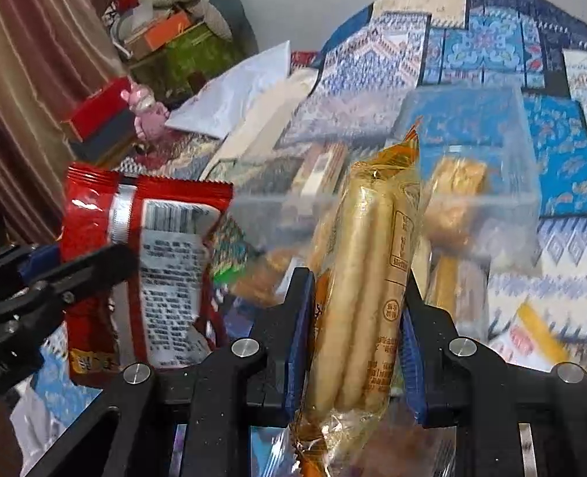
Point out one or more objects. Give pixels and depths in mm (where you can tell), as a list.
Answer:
- pink toy (144,109): 1042 mm
- clear plastic box (470,157)

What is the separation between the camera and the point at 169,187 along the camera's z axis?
6.81 inches

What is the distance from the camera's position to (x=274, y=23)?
154.9 centimetres

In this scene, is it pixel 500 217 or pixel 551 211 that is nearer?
pixel 500 217

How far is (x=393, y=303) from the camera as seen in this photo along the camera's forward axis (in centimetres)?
9.0

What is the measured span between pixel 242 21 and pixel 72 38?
3.130 ft

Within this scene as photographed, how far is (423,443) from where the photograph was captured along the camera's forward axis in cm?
16.1

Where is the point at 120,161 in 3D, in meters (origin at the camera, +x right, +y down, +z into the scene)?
(-0.576, -0.230, 1.066)

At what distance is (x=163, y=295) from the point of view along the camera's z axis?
0.166m

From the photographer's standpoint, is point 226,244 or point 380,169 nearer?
point 380,169

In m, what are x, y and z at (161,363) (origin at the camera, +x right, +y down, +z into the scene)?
(-0.067, 0.063, 0.164)

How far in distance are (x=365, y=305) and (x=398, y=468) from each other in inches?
5.08

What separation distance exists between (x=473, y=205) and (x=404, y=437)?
14.2 cm

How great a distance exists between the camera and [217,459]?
0.054 metres

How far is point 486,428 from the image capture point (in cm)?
5.3

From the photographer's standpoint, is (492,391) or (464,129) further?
(464,129)

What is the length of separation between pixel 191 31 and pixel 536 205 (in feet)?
5.559

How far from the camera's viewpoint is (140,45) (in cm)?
135.2
